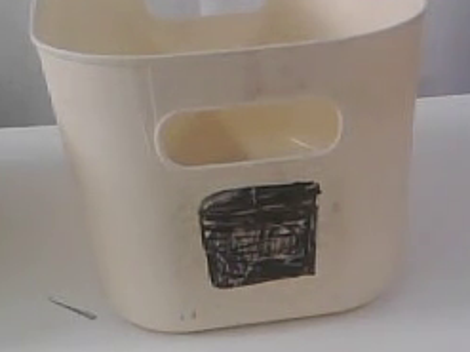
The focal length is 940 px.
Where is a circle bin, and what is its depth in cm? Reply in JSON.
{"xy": [238, 141], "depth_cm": 61.2}
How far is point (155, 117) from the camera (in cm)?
37.4
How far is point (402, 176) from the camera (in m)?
0.436
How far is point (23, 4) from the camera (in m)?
0.726
